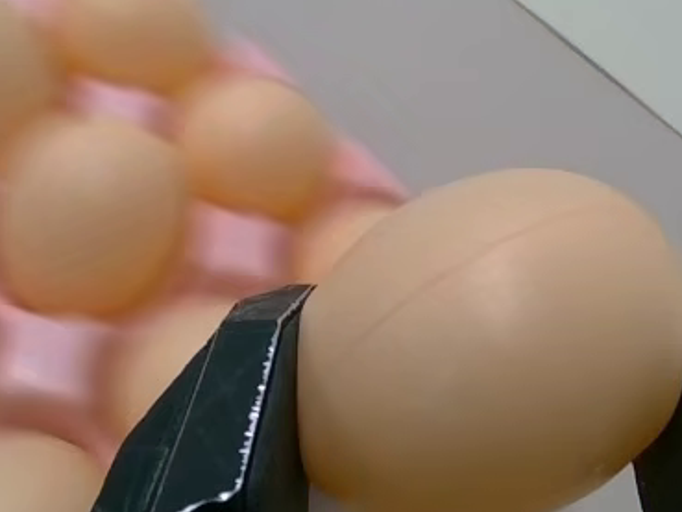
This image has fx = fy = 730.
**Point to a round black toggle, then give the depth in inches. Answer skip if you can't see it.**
skip

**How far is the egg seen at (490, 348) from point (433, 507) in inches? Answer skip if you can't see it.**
0.7 in.

